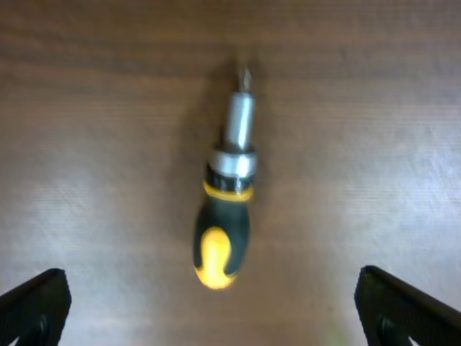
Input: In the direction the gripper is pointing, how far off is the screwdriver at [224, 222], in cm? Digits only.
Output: 5.6
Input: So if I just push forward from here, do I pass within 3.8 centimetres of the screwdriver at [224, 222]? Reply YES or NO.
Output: YES.
